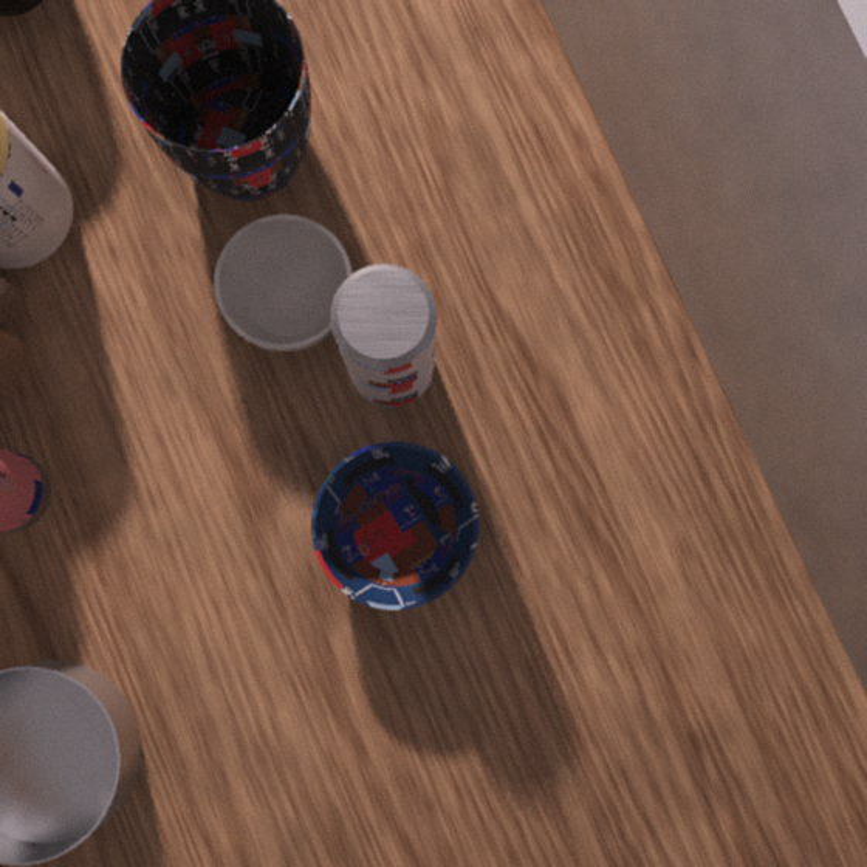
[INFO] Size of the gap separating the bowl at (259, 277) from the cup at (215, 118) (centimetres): 1.7
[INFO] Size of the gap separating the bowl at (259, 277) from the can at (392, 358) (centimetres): 1.0
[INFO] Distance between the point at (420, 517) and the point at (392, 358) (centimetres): 14.9
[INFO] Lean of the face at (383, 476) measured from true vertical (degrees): 37
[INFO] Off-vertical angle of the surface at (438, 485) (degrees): 31
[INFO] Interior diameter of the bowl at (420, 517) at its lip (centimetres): 9.0
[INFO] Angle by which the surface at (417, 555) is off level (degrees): 1
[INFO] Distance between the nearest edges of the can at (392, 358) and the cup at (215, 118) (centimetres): 9.4
